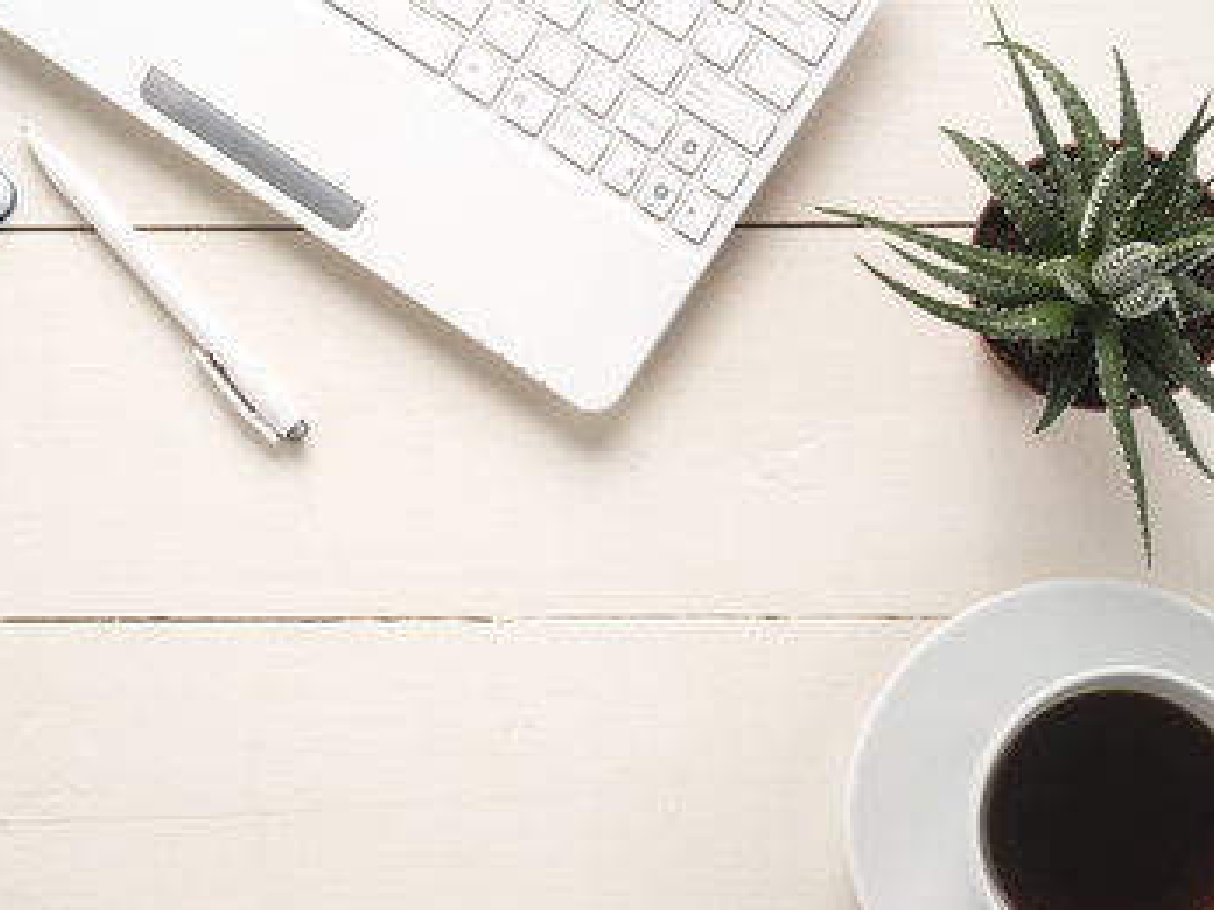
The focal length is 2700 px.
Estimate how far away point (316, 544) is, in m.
0.898
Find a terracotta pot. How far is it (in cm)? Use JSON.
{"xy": [1198, 327], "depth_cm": 84.0}
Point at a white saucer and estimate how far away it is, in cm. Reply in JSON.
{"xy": [939, 785], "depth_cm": 87.0}
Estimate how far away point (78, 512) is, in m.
0.902
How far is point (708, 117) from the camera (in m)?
0.865
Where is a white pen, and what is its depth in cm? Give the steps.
Pixel: (180, 306)
Opposite edges: (26, 131), (299, 439)
Apparent size = √((299 - 26)² + (439 - 131)²) = 412 px
True size ≈ 13.6 cm
Depth = focal length · true size / apparent size = 2700 · 13.6 / 412 = 89.1 cm
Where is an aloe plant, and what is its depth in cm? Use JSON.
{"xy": [1114, 260], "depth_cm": 77.8}
